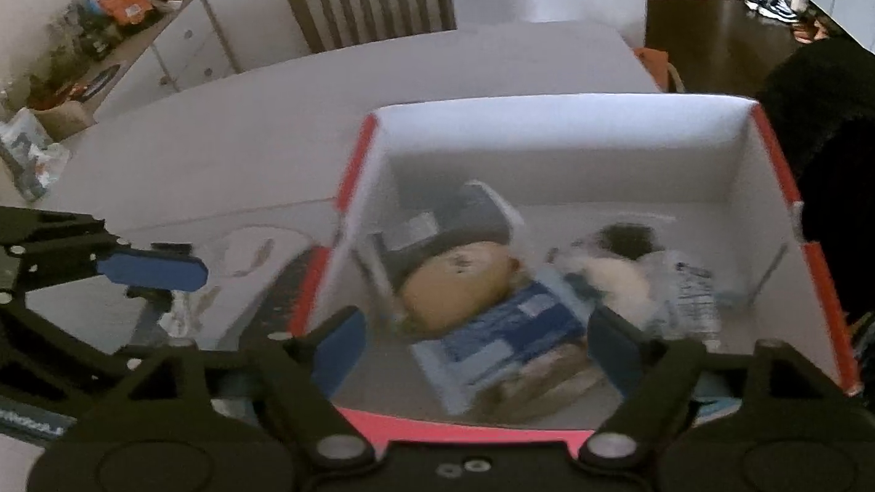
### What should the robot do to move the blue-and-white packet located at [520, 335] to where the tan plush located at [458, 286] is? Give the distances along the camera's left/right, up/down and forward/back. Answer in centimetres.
3.4cm to the left; 2.5cm up; 1.6cm forward

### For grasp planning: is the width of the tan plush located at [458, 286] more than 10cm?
no

